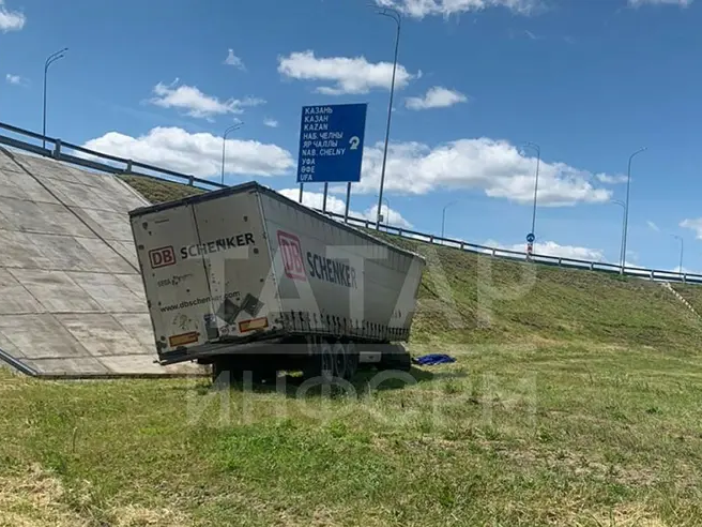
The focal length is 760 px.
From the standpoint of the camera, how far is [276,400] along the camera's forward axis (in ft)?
43.1

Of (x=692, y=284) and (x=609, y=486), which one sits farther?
(x=692, y=284)

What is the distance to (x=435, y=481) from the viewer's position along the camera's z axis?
714 cm

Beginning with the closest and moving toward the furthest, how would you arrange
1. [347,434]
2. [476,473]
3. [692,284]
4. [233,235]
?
[476,473] → [347,434] → [233,235] → [692,284]

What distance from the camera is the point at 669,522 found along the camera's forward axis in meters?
5.77

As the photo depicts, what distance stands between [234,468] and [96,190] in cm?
2511

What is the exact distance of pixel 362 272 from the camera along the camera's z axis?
61.8ft

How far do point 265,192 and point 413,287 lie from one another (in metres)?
11.2

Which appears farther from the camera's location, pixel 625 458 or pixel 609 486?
pixel 625 458

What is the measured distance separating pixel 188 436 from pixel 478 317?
101 feet

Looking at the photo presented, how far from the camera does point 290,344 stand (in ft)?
49.9

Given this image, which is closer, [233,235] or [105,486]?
[105,486]

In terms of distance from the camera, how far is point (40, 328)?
1749 centimetres

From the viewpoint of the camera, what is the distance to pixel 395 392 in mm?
15161

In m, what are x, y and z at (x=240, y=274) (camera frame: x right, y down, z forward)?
(-2.01, 0.20, 13.75)

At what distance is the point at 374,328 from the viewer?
2001 cm

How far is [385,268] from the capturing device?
20.8 metres

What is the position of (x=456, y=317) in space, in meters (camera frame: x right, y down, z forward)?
(5.20, 2.66, 37.15)

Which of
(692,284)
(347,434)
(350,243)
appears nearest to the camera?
(347,434)

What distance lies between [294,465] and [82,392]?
22.6 ft

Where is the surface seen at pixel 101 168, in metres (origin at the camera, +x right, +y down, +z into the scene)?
(-11.49, -4.36, 34.89)

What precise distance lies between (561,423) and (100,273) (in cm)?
1533

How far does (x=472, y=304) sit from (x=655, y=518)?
3498 centimetres
